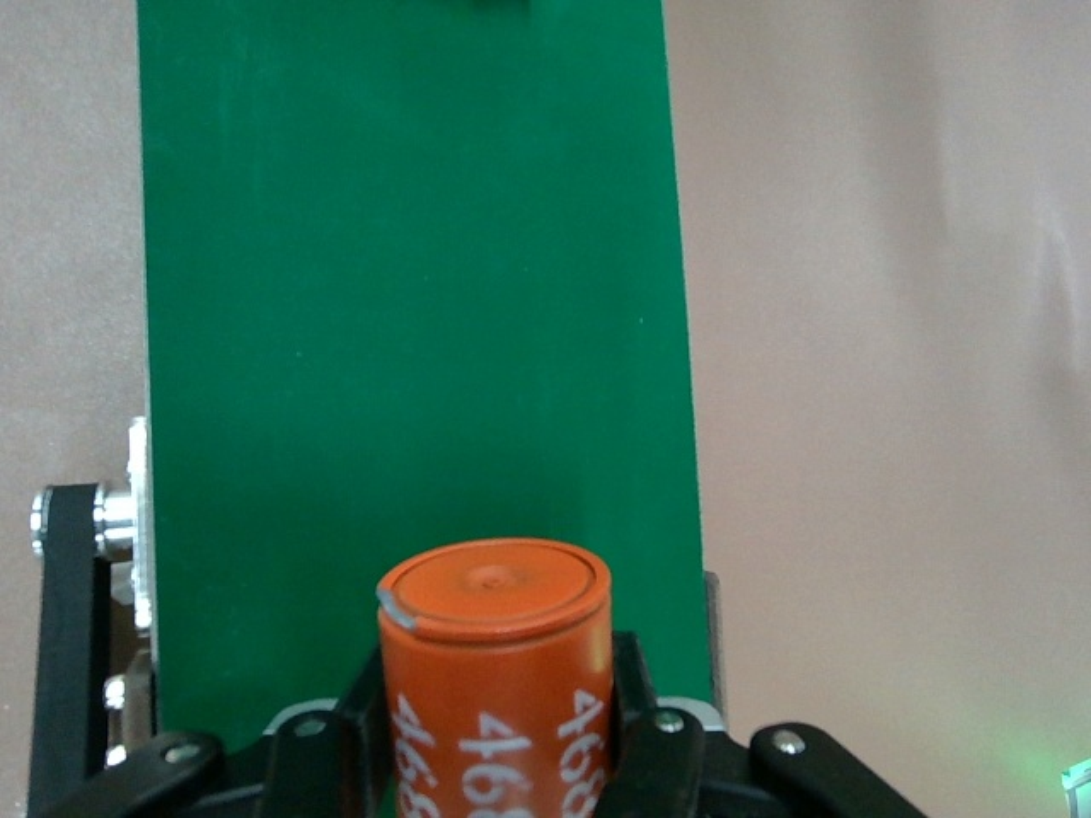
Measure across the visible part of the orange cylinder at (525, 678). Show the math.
Actual span ~ 4.1 cm
Edge pixels: (383, 683), (612, 675)
Span in pixels = sqrt((612 - 383)**2 + (683 - 675)**2) = 229 px
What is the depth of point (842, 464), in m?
0.34
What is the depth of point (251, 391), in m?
0.16
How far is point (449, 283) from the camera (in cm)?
17.7
